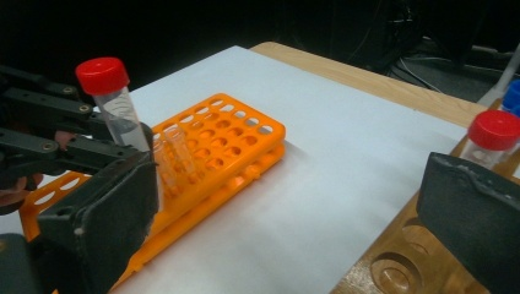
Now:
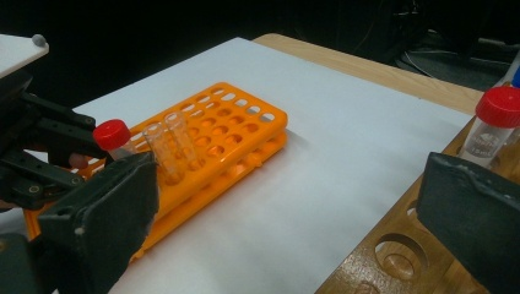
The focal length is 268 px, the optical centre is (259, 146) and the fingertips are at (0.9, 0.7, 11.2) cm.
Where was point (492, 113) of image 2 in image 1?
[483, 136]
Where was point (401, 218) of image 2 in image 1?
[397, 237]
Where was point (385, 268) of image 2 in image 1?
[381, 284]
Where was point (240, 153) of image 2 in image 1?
[240, 166]
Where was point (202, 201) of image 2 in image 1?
[202, 213]
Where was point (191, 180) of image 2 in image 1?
[191, 193]
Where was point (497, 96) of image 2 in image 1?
[487, 119]
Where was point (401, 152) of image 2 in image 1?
[398, 164]
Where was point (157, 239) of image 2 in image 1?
[156, 252]
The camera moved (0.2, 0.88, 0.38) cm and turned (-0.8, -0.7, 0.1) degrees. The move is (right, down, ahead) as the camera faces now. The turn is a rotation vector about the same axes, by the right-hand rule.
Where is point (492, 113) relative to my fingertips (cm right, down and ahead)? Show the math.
Match in image 1: (483, 136)
Lens distortion: small
Without the rotation = (483, 136) rotated by (0.8, 0.7, -0.1) degrees = (489, 132)
Shift in y = 132 - 113 = 19 px
Pixels from centre = 132 - 146 = -14 px
Depth = (focal length · move down - pixels from centre · move ahead) / shift = (268 · 0.88 - (-14) · 0.38) / 19 = (235.84 - (-5.32)) / 19 = 241.16 / 19 = 12.7 cm
Right of the camera ≈ 11.2 cm
Down from the camera ≈ -1.6 cm
From the fingertips = (right, down, depth) - fingertips = (11.2, -1.6, 12.7) - (0.9, 0.7, 11.2) = (10.3, -2.3, 1.5) cm
If I closed now, would that point be between the fingertips? no
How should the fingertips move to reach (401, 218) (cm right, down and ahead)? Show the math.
Match in image 1: (397, 237)
Lens distortion: small
Without the rotation = (397, 237) rotated by (0.8, 0.7, -0.1) degrees = (401, 233)
Shift in y = 233 - 218 = 15 px
Pixels from centre = 233 - 146 = 87 px
Depth = (focal length · move down - pixels from centre · move ahead) / shift = (268 · 0.88 - 87 · 0.38) / 15 = (235.84 - 33.06) / 15 = 202.78 / 15 = 13.5 cm
Right of the camera = (x - centre x) · depth / focal length = (401 - 259) · 13.5 / 268 = 7.2 cm
Down from the camera = (y - centre y) · depth / focal length = (218 - 146) · 13.5 / 268 = 3.6 cm
From the fingertips = (right, down, depth) - fingertips = (7.2, 3.6, 13.5) - (0.9, 0.7, 11.2) = (6.3, 2.9, 2.3) cm
If I closed now, would that point be between the fingertips? no
